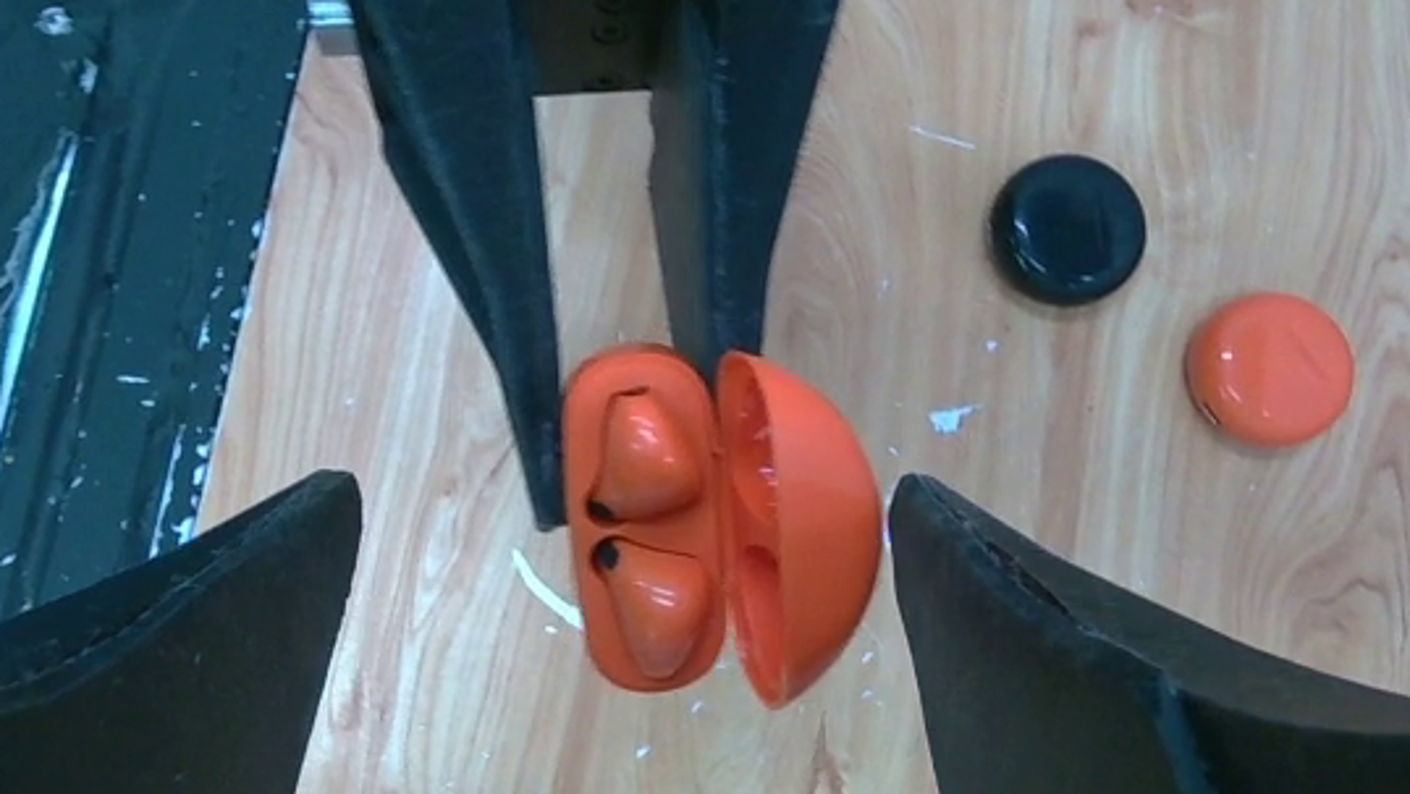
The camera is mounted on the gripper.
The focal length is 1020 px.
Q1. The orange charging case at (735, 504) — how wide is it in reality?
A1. About 1.6 in.

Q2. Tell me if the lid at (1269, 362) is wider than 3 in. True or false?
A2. False

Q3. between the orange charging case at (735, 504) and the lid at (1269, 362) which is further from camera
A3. Looks like the lid.

